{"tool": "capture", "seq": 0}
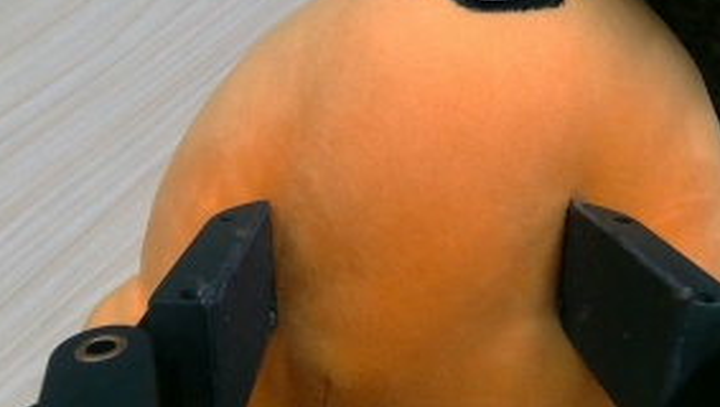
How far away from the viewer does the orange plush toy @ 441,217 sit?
About 85mm
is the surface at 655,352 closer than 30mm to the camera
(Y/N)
N
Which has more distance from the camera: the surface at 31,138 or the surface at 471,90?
The surface at 31,138
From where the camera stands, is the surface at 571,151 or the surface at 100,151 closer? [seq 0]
The surface at 571,151
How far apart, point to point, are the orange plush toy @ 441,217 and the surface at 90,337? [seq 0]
About 51mm
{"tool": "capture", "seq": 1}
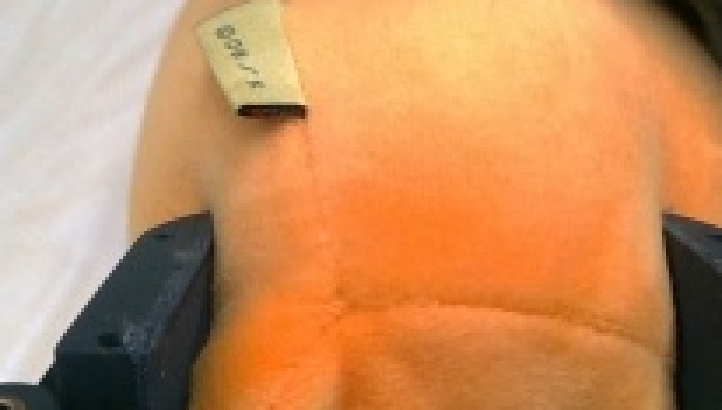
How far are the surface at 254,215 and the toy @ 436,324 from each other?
About 24mm
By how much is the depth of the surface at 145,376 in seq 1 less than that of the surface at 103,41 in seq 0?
197mm
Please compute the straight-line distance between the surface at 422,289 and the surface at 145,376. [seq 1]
About 28mm
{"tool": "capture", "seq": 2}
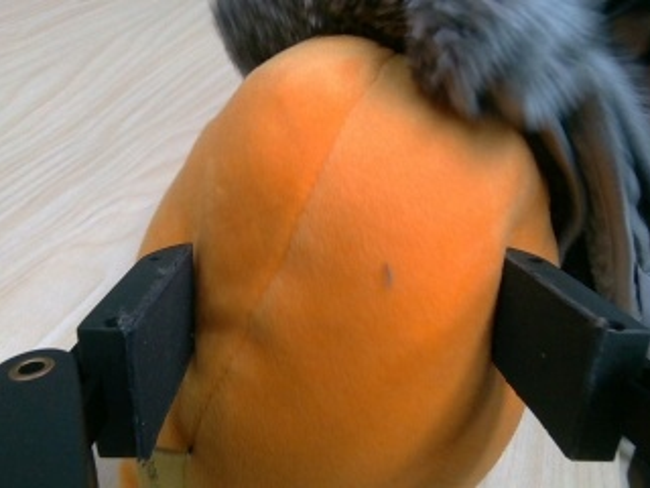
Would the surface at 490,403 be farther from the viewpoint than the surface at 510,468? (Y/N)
N
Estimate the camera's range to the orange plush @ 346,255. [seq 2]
About 77mm
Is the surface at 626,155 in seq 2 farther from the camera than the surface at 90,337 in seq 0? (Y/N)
Y
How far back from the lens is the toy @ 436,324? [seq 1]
About 77mm
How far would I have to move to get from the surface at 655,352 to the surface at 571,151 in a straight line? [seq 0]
About 33mm
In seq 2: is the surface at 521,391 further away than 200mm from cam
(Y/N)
N
